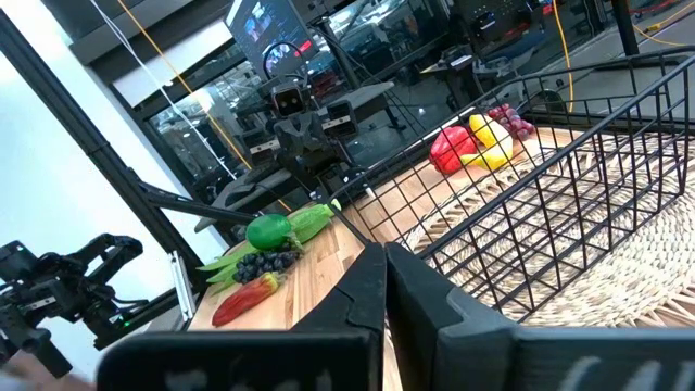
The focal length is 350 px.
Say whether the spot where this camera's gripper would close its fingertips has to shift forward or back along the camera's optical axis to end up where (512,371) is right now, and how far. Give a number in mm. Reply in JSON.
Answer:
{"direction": "back", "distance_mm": 72}

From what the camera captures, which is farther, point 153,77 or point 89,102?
point 153,77

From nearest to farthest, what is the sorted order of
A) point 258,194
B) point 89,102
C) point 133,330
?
1. point 133,330
2. point 258,194
3. point 89,102

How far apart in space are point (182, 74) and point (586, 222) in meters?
3.885

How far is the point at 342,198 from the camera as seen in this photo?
0.757 meters

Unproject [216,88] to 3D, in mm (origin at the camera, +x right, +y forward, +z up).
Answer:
(-1385, 3532, 1077)

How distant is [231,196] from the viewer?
1.127 metres

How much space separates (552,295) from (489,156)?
298mm

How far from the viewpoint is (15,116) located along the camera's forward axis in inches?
88.49

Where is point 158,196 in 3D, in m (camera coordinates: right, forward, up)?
(-0.399, 0.712, -0.001)

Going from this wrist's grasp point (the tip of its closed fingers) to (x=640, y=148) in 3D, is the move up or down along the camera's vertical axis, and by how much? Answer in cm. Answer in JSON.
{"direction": "up", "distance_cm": 7.4}

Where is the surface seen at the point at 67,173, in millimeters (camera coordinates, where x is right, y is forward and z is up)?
(-1966, 2393, 153)

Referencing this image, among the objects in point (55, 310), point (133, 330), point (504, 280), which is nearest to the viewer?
point (504, 280)

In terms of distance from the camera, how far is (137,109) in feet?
11.540

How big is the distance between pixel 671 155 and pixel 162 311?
902 mm

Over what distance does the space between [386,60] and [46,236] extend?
10.312 feet

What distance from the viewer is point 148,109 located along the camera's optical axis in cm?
352.7

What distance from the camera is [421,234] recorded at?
49.0 centimetres

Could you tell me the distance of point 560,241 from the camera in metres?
0.340

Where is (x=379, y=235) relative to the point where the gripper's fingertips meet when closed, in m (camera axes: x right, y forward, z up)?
(0.030, 0.452, -0.044)

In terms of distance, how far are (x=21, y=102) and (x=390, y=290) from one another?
3.127 m

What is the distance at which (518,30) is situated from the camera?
7.106ft

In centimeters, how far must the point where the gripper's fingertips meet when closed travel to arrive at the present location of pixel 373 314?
4.7

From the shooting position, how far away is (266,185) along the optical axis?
3.683ft

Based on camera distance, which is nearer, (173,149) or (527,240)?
(527,240)

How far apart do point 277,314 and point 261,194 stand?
2.100 feet

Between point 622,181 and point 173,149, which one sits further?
point 173,149
